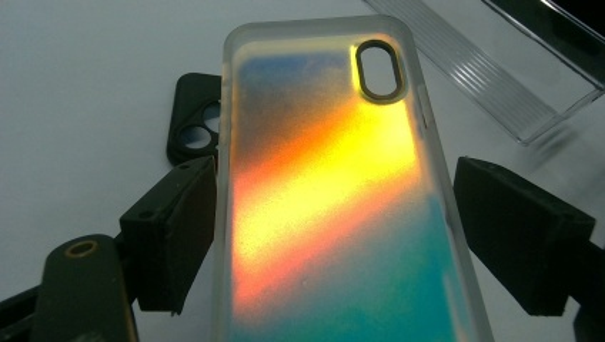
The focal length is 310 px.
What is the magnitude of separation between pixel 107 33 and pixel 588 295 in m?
0.291

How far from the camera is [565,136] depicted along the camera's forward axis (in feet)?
1.021

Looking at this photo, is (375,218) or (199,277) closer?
(375,218)

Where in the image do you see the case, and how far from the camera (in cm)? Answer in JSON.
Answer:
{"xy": [336, 207], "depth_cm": 8.5}

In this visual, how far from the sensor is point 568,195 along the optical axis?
264 millimetres

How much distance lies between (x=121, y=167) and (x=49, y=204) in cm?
3.7

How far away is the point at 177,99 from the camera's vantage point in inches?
7.87

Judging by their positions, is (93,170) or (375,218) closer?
(375,218)

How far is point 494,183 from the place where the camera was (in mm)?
75

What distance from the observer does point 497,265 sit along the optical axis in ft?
0.254

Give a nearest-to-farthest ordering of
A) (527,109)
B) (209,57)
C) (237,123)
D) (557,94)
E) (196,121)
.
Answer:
(237,123) → (196,121) → (209,57) → (527,109) → (557,94)

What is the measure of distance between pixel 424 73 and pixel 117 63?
0.880ft

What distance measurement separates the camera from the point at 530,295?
6.9 cm

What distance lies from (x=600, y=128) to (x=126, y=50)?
467 millimetres

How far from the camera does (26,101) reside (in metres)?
0.181

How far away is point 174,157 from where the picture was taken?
0.178m

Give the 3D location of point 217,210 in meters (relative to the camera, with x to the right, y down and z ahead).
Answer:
(-0.024, 0.011, 0.086)

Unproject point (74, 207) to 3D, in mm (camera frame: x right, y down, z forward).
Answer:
(-116, 18, 157)
